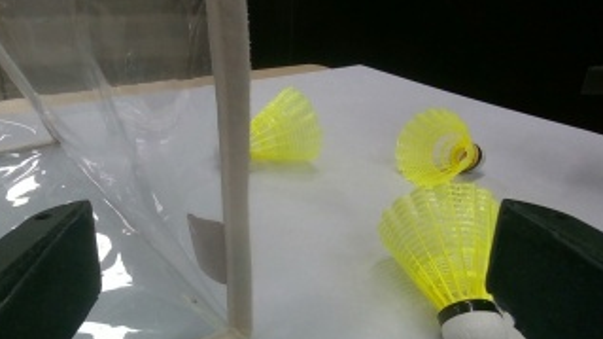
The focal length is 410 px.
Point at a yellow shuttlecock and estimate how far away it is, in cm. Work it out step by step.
Location: (286, 127)
Opposite edges: (286, 89), (286, 161)
Apparent span = 161 − 89 = 72 px
Physical span ≈ 5.8 cm
Distance from the camera = focal length × physical span / apparent span = 410 × 5.8 / 72 = 33.0 cm
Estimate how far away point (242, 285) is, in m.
0.173
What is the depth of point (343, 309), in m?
0.212
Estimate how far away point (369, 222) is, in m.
0.288
